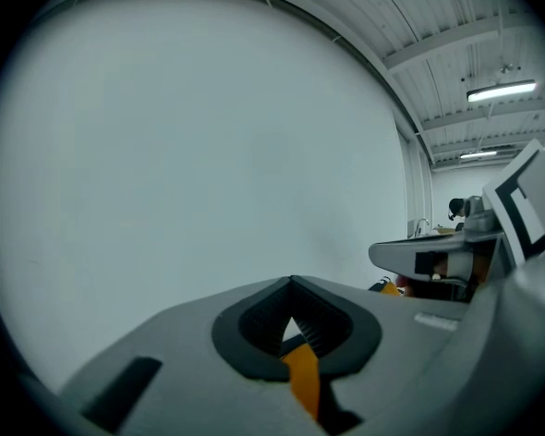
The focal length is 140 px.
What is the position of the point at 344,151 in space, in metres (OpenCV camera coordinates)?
(0.342, -0.323, 0.578)

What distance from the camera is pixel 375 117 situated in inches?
29.88

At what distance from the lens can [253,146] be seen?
1.309 ft

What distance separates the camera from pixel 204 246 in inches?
13.94

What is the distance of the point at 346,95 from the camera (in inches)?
23.82

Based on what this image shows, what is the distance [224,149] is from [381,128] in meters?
1.222

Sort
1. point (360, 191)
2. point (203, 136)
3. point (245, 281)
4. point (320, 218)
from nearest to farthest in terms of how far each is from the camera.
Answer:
point (203, 136) → point (245, 281) → point (320, 218) → point (360, 191)

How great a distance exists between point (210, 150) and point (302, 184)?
317 mm

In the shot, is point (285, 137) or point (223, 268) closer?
point (223, 268)

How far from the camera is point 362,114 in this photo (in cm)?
67.3

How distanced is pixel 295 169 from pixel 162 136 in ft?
1.373

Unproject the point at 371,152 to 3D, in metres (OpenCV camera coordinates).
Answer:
(0.622, -0.410, 0.702)

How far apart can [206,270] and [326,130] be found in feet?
2.281

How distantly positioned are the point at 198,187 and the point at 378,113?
4.609 ft

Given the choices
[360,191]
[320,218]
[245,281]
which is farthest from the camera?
[360,191]

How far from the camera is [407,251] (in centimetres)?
9.1

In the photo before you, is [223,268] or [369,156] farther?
[369,156]

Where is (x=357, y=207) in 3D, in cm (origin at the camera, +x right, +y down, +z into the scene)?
(42.2, -5.1, 62.5)

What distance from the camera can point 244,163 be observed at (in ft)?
1.283

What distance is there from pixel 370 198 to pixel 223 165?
775mm

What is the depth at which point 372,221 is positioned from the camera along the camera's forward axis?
0.703 m

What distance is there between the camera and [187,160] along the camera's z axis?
1.066ft

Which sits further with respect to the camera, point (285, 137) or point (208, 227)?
point (285, 137)
